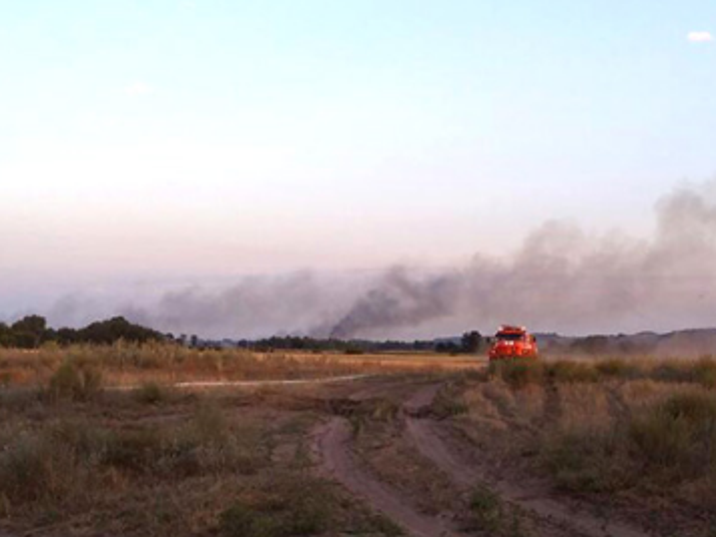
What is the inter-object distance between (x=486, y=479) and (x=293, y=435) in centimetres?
532

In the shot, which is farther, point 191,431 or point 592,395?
point 592,395

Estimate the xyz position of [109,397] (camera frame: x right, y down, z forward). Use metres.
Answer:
(-5.21, 2.75, 24.31)

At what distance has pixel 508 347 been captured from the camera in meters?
40.6

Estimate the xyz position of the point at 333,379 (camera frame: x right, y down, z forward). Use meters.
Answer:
(-0.68, 3.28, 32.99)

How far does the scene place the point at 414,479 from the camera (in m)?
14.3

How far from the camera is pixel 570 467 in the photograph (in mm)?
13558

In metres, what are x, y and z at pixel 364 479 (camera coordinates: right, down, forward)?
(0.09, 2.72, 14.36)

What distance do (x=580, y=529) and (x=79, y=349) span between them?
107 feet

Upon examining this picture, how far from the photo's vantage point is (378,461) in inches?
621

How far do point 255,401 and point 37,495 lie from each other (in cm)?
1028

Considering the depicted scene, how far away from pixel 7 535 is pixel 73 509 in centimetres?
83

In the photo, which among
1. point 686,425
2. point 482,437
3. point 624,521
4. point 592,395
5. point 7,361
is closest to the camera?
point 624,521

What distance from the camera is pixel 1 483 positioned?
14436 mm

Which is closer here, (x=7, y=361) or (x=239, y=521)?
(x=239, y=521)

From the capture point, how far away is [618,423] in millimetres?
15605

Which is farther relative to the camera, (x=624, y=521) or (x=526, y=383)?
(x=526, y=383)

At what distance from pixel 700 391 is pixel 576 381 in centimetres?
920

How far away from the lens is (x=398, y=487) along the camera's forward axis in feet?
45.4

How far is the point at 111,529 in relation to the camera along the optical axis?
1225 cm

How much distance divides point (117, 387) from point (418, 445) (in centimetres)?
1159

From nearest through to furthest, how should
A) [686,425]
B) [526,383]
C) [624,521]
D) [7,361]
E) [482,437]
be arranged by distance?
[624,521]
[686,425]
[482,437]
[526,383]
[7,361]

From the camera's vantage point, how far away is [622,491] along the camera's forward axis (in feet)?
40.4
